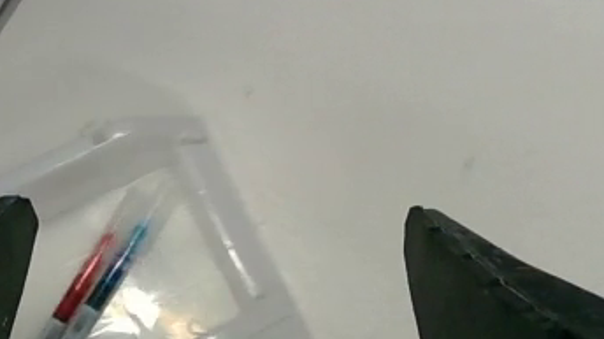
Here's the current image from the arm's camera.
Query: Is the gripper currently to the right of the tray at pixel <141, 136>, so that it must move left? Write 1 for yes and 0 for no.
Result: 1
Query: How far away along the pointing direction is the tray at pixel <141, 136> from the gripper fingertips?
Result: 14.0 cm
